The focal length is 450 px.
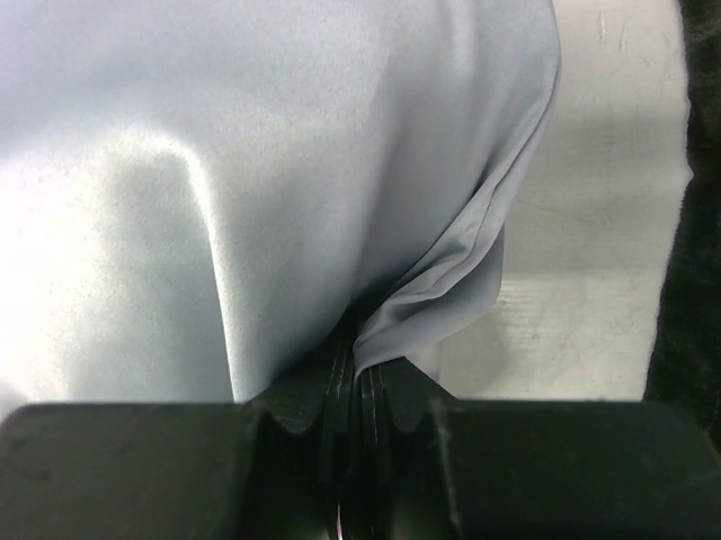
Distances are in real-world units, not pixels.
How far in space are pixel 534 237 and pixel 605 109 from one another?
80 millimetres

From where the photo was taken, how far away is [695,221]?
23.0 cm

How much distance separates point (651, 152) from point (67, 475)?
286 mm

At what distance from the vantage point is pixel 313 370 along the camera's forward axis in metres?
0.10

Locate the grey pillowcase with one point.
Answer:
(439, 291)

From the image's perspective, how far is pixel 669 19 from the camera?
0.22 meters

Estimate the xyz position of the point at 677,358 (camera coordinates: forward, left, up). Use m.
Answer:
(0.244, -0.178, -0.050)

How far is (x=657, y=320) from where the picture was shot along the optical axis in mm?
258

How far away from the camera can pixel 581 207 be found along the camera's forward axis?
0.26m

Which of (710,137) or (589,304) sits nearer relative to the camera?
(710,137)

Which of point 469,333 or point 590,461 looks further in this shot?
point 469,333

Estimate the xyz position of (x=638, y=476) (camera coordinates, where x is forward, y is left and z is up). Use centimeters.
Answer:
(3.0, -1.9, -1.4)

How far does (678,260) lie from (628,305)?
0.04 metres

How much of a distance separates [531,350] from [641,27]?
0.627 feet

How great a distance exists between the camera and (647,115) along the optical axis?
23.5 centimetres

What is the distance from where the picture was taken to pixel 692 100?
22.1 centimetres

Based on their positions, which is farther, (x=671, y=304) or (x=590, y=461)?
(x=671, y=304)

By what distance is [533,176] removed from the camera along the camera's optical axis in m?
0.26
